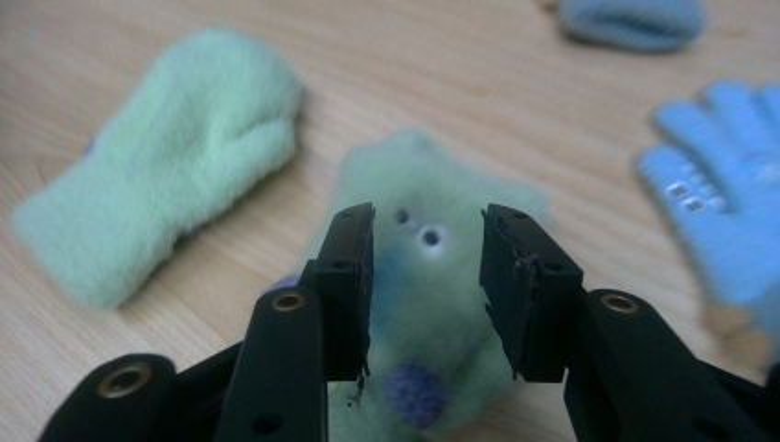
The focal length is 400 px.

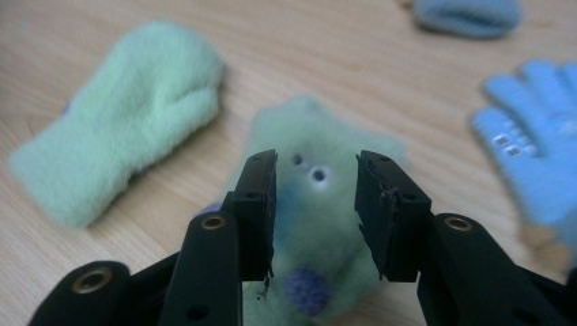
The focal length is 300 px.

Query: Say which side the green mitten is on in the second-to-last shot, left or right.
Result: Left.
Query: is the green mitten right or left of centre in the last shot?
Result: Left.
